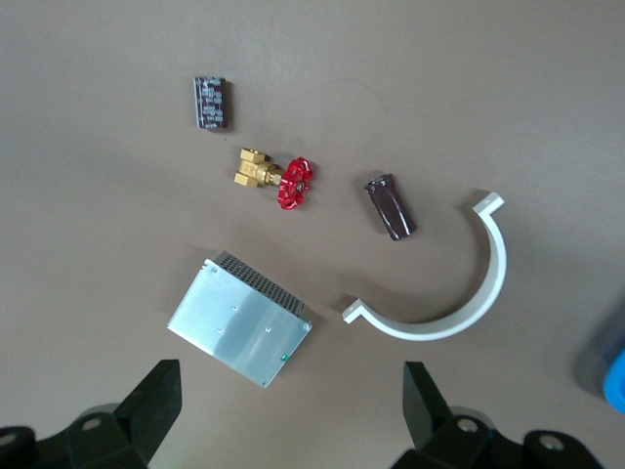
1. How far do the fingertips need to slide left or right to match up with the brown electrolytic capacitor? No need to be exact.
Right: 93 millimeters.
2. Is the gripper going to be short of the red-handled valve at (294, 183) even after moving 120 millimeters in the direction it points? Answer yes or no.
Yes.
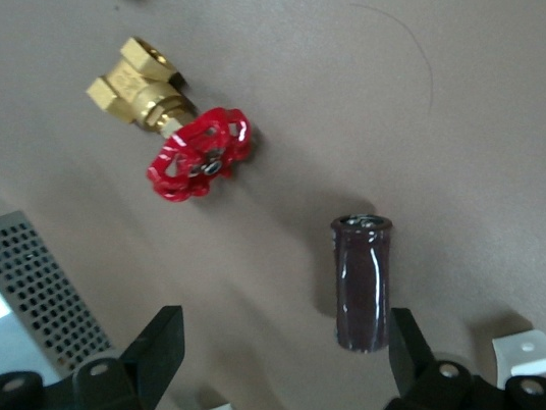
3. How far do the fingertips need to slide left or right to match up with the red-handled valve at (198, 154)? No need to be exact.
Left: 35 millimeters.
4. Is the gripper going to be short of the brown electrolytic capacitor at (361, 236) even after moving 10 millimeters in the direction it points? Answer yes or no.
Yes.
